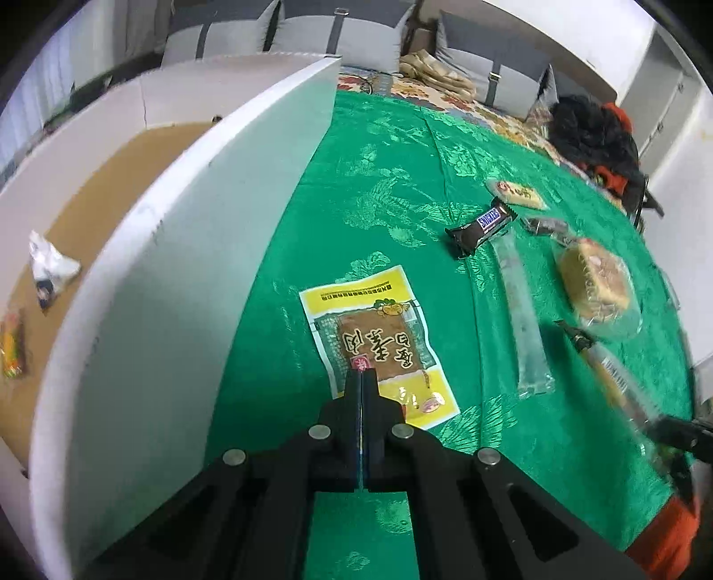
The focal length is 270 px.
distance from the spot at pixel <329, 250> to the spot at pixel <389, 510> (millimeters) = 175
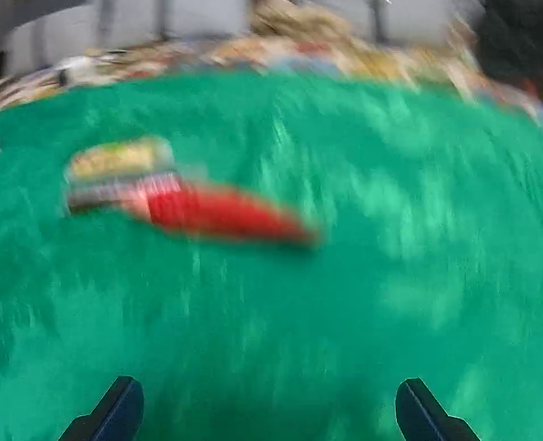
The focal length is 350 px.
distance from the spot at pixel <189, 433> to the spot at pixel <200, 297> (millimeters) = 73
